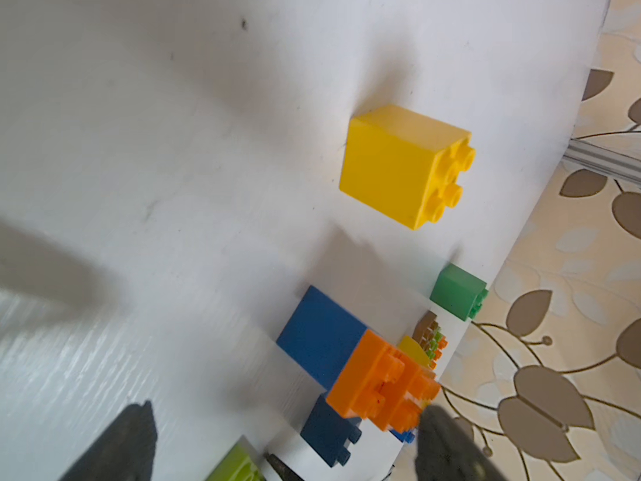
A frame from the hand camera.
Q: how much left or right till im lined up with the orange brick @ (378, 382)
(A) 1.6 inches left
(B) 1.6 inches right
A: B
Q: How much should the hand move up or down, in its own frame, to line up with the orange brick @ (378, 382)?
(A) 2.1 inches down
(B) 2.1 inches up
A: A
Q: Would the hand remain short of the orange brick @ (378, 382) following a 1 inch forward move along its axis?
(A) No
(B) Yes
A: B
